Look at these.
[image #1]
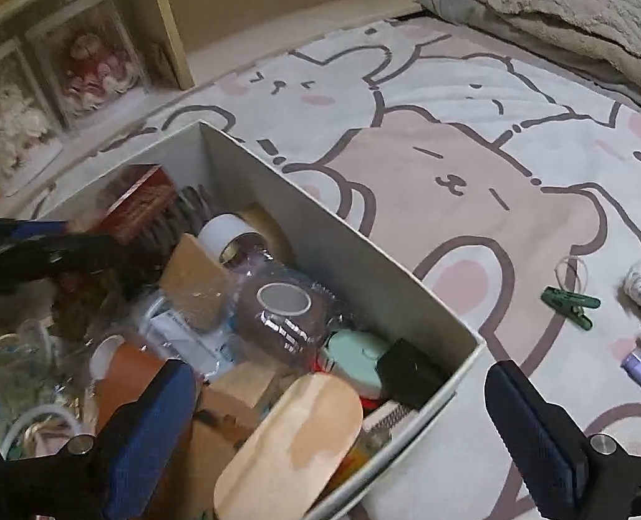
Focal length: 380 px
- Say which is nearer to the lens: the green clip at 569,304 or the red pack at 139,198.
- The red pack
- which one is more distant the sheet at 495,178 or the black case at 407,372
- The sheet
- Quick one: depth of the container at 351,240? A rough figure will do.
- 200 millimetres
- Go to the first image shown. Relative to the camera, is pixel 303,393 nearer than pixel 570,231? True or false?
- True
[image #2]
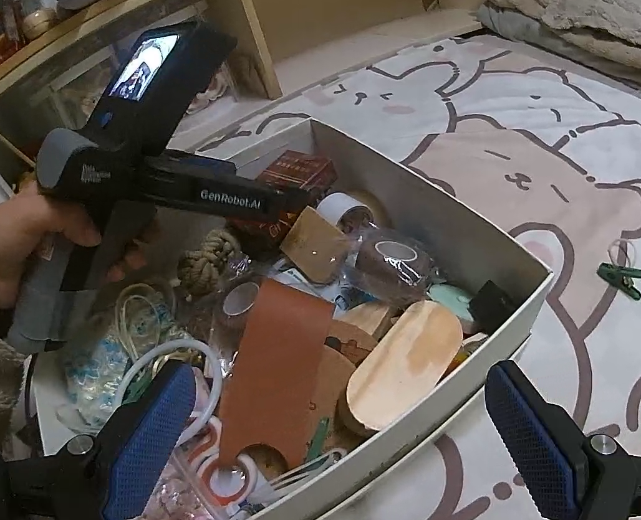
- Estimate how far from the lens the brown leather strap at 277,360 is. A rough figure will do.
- 201 millimetres
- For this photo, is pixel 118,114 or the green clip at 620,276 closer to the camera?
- Pixel 118,114
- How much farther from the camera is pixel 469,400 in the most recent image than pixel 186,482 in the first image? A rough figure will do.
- 68 millimetres
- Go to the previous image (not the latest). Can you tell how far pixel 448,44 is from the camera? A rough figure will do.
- 590 millimetres
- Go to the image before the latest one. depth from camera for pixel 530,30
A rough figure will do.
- 550 millimetres
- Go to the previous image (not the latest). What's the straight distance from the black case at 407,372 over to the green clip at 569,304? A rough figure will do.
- 175 millimetres
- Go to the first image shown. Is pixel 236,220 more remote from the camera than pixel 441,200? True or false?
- False
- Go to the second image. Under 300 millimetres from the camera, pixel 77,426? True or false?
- True
